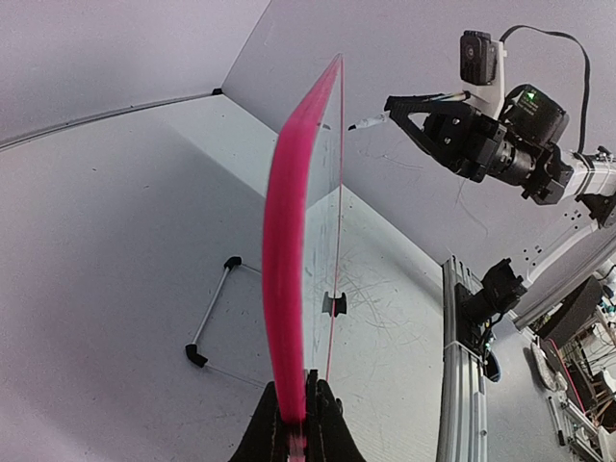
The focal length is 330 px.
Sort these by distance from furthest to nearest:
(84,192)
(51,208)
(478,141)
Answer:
(84,192), (51,208), (478,141)

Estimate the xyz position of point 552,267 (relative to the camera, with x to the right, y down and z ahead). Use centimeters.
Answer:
(69.9, 11.7, 71.5)

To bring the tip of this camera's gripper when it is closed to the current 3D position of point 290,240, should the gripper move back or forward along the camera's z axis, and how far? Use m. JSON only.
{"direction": "back", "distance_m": 0.043}

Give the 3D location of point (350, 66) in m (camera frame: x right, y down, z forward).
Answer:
(0.115, -0.357, 0.677)

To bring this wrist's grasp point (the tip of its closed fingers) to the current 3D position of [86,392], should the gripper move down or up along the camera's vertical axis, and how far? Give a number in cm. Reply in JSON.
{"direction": "down", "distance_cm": 8.8}

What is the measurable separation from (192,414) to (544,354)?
101.6 centimetres

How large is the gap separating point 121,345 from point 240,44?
71.9cm

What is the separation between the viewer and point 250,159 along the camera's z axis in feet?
2.03

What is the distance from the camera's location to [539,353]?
719 mm

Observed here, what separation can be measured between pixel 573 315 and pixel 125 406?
153.2 centimetres

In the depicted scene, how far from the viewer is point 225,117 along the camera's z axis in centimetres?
68.8

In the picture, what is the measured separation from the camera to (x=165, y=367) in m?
0.27

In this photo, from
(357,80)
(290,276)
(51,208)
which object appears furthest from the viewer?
(357,80)

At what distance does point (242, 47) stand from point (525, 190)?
0.70m

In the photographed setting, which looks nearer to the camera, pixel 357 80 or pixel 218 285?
pixel 218 285

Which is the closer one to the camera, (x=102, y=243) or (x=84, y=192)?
(x=102, y=243)

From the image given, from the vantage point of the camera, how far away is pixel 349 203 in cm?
72.3

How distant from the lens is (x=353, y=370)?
38.9 centimetres

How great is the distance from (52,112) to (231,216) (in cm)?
33.4

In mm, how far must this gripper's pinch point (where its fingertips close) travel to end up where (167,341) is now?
242

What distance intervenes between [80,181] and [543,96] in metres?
0.56

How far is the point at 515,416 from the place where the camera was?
488 mm

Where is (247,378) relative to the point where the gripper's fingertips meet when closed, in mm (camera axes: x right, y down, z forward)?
(-54, 105, 214)

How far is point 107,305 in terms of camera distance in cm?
27.4

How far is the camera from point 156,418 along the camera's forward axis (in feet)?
0.75

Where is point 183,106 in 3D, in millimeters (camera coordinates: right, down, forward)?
(-244, -248, 626)
